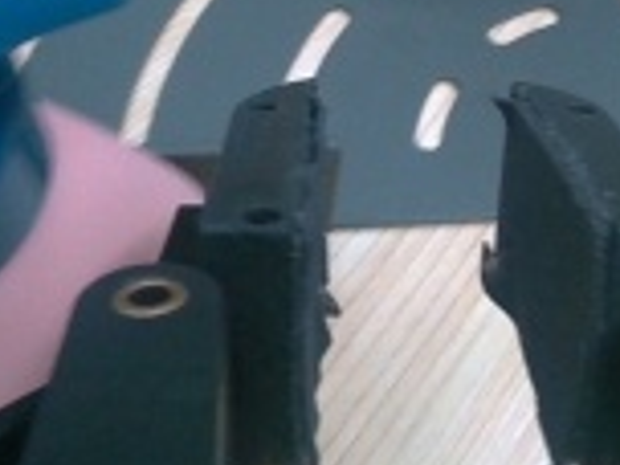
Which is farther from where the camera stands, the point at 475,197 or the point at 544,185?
the point at 475,197

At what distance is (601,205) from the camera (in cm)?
8.1

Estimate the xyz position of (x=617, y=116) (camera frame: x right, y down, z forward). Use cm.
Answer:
(8.9, -3.4, 25.1)

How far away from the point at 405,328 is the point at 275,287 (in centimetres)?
14.5

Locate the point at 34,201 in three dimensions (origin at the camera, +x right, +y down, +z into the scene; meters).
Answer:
(-0.027, -0.003, 0.086)

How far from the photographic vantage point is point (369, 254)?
0.230m

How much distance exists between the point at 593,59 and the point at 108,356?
22.5 cm

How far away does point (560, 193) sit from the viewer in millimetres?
88

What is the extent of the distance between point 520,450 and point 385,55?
0.117m

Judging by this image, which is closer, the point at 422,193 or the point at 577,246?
the point at 577,246

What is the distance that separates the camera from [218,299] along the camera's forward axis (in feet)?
0.243

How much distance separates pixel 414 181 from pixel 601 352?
0.160m

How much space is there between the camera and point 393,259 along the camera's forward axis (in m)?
0.229

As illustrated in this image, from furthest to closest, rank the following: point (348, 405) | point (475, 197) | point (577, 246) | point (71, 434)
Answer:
point (475, 197)
point (348, 405)
point (577, 246)
point (71, 434)

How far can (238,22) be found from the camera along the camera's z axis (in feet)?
0.863

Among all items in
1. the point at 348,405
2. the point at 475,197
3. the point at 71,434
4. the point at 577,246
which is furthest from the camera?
the point at 475,197

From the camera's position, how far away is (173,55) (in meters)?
0.256

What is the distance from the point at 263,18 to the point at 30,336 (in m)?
0.193

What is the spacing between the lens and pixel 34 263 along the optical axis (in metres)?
0.087

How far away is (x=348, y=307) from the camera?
0.223 m

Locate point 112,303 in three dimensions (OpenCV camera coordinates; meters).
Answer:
(-0.016, 0.006, 0.074)

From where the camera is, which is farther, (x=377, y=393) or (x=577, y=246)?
(x=377, y=393)

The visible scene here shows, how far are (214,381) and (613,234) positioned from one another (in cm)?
3.7
